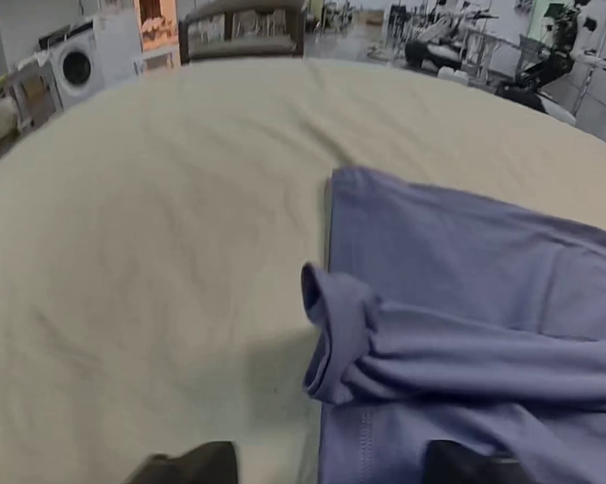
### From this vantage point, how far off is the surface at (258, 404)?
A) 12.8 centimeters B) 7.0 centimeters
A

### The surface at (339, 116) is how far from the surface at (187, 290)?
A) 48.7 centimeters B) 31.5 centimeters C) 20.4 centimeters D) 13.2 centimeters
B

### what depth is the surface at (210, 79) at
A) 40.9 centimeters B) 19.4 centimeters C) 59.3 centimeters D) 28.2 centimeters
C

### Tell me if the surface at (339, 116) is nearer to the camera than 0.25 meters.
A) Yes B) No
B

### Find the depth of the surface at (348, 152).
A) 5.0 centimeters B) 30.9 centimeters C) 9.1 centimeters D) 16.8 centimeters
B

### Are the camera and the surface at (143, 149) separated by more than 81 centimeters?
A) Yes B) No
B

